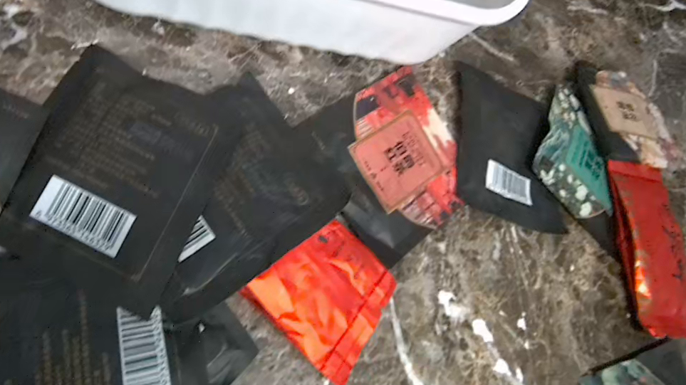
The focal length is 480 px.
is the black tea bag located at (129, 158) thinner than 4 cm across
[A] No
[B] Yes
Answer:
A
